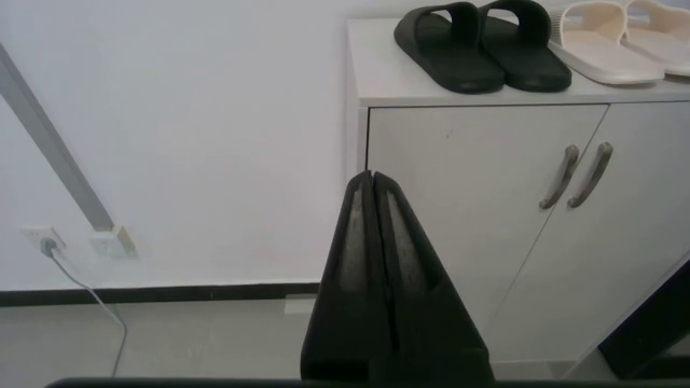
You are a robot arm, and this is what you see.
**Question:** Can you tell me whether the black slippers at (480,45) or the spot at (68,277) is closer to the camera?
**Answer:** It looks like the black slippers at (480,45) is nearer.

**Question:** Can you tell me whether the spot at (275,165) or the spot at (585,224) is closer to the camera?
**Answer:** It looks like the spot at (585,224) is nearer.

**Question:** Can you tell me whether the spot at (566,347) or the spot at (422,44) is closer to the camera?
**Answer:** It looks like the spot at (422,44) is nearer.

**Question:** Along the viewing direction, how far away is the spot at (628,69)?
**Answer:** Roughly 14.8 in from the viewpoint.

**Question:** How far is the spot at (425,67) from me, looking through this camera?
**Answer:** I'd estimate 15.5 in.

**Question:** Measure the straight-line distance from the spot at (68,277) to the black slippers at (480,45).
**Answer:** approx 44.6 in

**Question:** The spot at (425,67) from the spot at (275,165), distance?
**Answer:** Just about 17.5 in.

